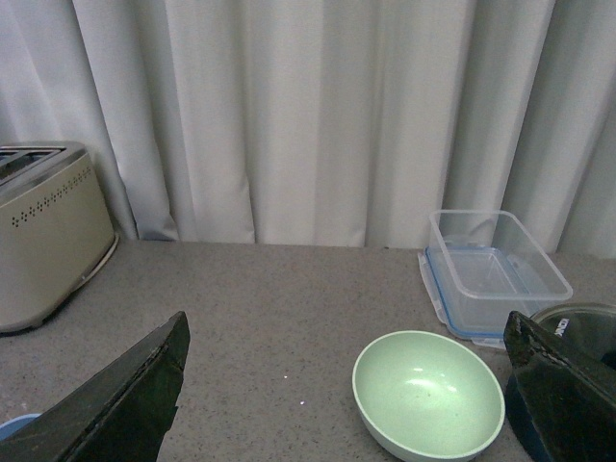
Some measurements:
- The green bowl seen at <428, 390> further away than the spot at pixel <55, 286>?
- no
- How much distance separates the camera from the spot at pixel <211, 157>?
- 23.4 in
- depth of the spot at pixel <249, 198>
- 25.3 in
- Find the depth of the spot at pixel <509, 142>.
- 22.1 in
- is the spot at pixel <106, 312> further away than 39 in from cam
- no
